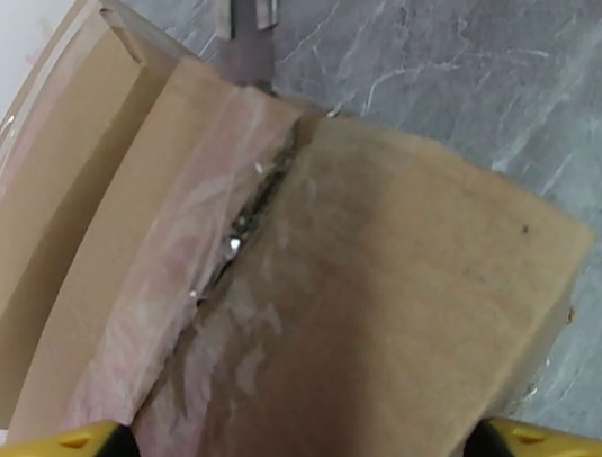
From the look of it, the surface at (556,136) is 228 mm from the camera.
Measured from the camera, the surface at (54,140) is 175 mm away.
The distance between the lens and the surface at (232,56) is 120 mm.
Looking through the camera, the surface at (371,387) is about 91 mm away.
From where the picture was taken, the surface at (312,240) is about 105 mm away.
In this photo, of the surface at (586,117) and the surface at (365,285), the more distant one is the surface at (586,117).
Straight-line distance, the surface at (232,56) to the surface at (556,136): 192 mm.
